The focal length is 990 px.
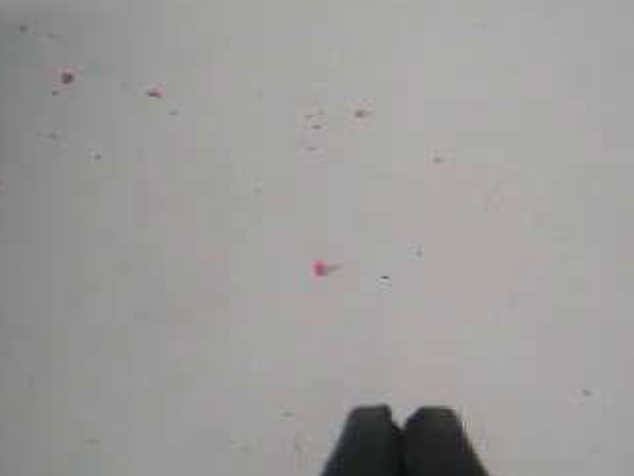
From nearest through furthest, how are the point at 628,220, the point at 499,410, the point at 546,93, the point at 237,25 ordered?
the point at 499,410 < the point at 628,220 < the point at 546,93 < the point at 237,25

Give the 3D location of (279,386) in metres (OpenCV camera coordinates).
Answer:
(-0.011, 0.043, 0.293)

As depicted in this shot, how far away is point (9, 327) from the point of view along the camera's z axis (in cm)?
32.7

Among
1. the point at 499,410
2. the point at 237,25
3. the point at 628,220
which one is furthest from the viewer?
the point at 237,25

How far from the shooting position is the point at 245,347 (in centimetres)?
30.6

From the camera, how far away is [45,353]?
31.6 centimetres

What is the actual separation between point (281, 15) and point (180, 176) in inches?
4.62

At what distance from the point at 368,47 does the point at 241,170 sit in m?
0.092

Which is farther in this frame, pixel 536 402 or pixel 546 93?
pixel 546 93

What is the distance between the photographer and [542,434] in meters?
0.268

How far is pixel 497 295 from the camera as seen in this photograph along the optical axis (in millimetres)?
307

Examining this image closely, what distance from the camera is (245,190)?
0.362 metres

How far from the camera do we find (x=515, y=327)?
0.297 metres

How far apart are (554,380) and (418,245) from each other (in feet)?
0.230

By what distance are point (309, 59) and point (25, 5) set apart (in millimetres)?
157

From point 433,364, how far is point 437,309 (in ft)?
0.071

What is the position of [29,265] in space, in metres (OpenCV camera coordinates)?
(-0.097, 0.009, 0.348)

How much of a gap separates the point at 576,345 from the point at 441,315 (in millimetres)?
42

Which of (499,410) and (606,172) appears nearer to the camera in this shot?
(499,410)

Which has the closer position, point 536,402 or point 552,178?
point 536,402

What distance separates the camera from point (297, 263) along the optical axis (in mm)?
330

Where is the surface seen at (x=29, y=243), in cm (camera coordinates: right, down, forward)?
(-10.0, 0.2, 35.6)

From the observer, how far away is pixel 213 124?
39.5 cm
